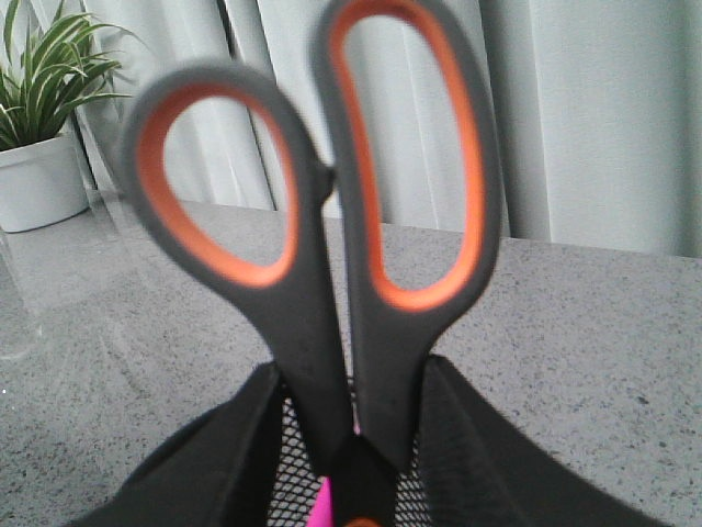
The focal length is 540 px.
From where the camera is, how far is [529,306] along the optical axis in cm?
37.2

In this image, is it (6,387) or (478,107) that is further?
(6,387)

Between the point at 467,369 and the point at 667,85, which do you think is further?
the point at 667,85

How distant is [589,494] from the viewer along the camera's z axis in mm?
66

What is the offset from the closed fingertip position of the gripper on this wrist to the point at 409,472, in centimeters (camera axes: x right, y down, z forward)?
(1.1, 1.7, 0.1)

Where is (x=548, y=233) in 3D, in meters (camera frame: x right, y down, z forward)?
(0.174, -0.017, 0.485)

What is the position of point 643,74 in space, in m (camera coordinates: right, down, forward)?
(0.203, -0.125, 0.382)

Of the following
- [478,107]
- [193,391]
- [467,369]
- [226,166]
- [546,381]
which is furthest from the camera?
[226,166]

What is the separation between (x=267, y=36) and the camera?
58.7 cm

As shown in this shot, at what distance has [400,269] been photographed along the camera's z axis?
1.549ft

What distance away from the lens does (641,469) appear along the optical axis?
23.0 cm

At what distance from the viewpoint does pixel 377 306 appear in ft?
0.34

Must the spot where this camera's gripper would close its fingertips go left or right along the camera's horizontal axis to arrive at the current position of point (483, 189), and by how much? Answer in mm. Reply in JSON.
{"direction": "right", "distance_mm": 23}

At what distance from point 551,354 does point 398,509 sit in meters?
0.21

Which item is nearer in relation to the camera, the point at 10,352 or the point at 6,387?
the point at 6,387

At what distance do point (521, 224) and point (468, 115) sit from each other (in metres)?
0.43

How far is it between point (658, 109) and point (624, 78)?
3.3cm

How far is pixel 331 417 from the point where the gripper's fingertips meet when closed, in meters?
0.01

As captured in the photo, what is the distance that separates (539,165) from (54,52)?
0.76 meters

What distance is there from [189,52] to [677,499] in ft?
2.27

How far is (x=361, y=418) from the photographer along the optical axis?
0.11m

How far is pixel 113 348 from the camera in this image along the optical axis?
0.43 m

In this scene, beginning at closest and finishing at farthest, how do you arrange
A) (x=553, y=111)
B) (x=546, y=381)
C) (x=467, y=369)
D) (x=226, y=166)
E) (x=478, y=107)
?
(x=478, y=107), (x=546, y=381), (x=467, y=369), (x=553, y=111), (x=226, y=166)

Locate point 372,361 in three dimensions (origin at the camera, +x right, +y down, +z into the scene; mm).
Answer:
(3, 21, 105)

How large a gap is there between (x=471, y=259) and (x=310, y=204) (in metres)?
0.03

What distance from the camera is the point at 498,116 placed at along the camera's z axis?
475 mm

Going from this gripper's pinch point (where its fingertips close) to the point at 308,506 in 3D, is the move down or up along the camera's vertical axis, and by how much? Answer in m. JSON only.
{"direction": "down", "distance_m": 0.059}
